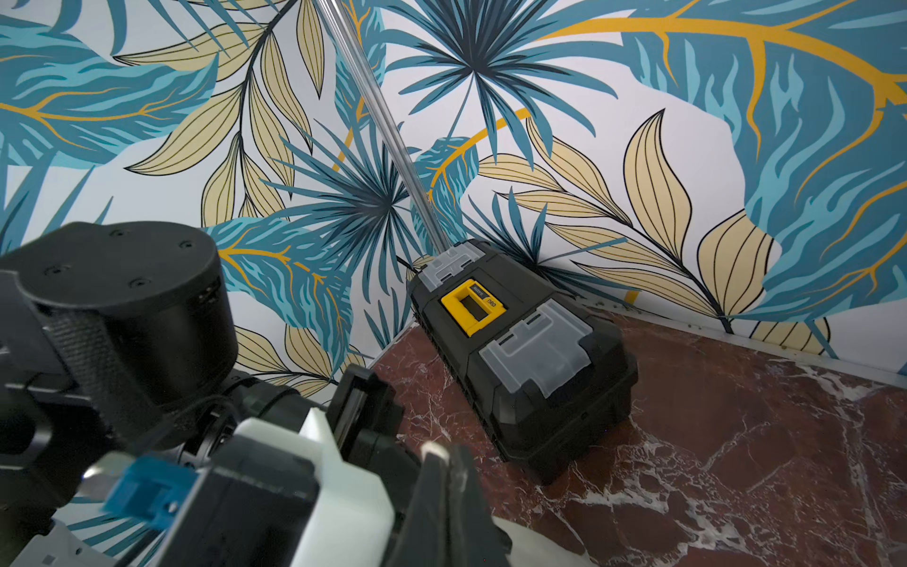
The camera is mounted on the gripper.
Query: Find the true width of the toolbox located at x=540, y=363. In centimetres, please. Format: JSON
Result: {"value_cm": 20.1}
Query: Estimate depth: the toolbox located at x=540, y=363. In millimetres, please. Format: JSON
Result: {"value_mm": 392}
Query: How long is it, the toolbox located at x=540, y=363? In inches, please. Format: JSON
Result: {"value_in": 15.8}
